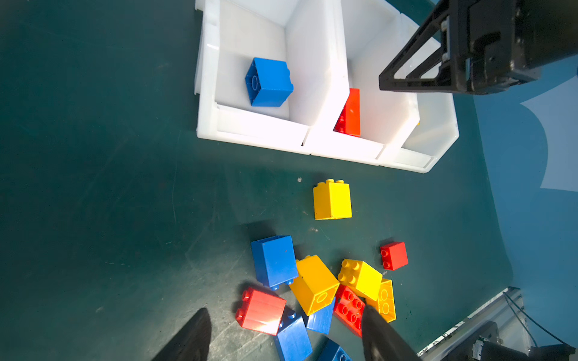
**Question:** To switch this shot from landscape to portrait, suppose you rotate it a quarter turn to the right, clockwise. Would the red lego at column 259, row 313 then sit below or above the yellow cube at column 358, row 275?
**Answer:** above

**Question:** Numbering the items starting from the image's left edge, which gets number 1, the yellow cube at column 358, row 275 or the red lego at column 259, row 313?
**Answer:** the red lego

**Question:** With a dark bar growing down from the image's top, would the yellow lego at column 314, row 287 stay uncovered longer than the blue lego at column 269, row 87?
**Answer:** yes

